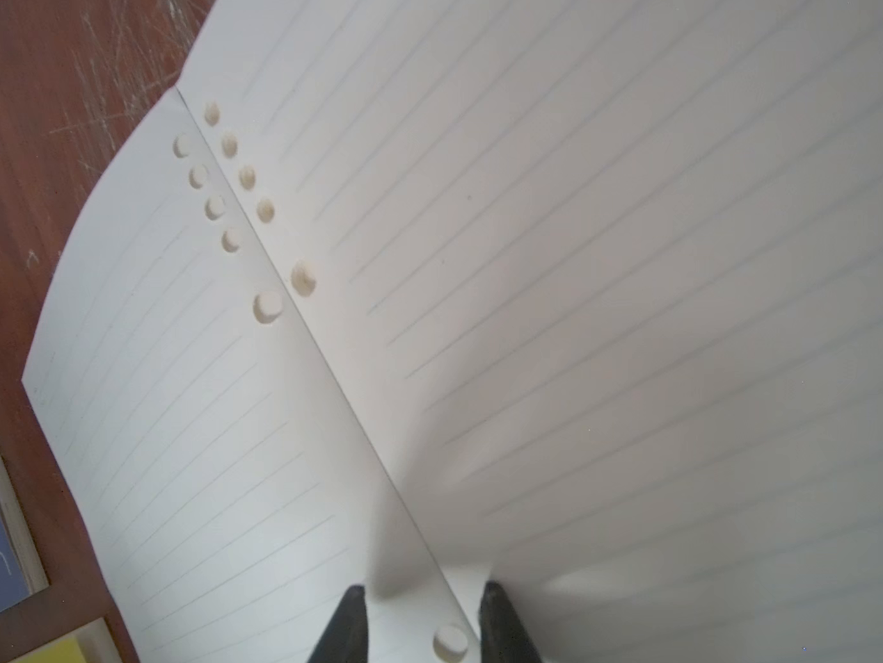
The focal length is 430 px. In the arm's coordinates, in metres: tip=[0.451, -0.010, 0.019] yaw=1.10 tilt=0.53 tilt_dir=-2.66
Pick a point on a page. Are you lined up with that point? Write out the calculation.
Page: pixel (237, 498)
Where the gripper would land: (446, 598)
Offset right in the image: about -0.061 m
Offset up in the image: about 0.013 m
Image right, in the arm's axes = (cos(yaw), sin(yaw)) = (cos(1.10), sin(1.10)) = (0.454, 0.891)
Image up, in the arm's axes = (-sin(yaw), cos(yaw)) = (-0.891, 0.454)
Move = offset right * image right + offset up * image up = -0.061 * (0.454, 0.891) + 0.013 * (-0.891, 0.454) = (-0.039, -0.048) m
Goal = tip + move = (0.451, -0.010) + (-0.039, -0.048) = (0.412, -0.058) m
Length of the move = sqrt((-0.039)^2 + (-0.048)^2) = 0.062 m
Lined up (within 0.02 m)? 0.062 >= 0.02, so no
